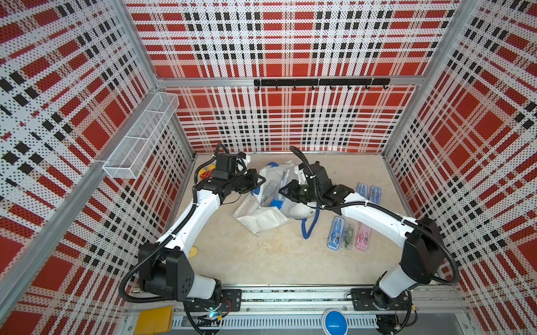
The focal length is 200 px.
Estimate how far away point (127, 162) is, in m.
0.689
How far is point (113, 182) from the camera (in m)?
0.698
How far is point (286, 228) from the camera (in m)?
0.932
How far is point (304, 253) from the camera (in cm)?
86.3
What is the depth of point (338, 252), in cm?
86.7
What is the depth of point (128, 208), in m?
0.761
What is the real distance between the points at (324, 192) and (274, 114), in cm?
60.8
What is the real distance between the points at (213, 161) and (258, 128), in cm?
57.0
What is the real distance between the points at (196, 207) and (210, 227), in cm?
47.3
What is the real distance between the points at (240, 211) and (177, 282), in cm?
48.8
